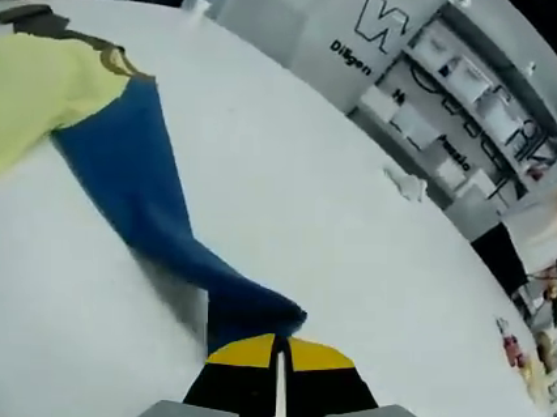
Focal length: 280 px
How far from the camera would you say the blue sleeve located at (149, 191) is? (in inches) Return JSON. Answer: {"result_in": 9.2}
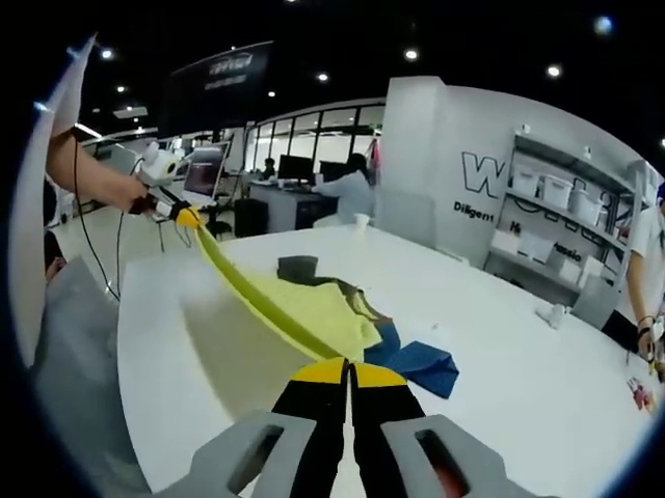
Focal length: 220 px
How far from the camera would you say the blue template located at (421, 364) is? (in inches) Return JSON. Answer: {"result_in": 12.6}
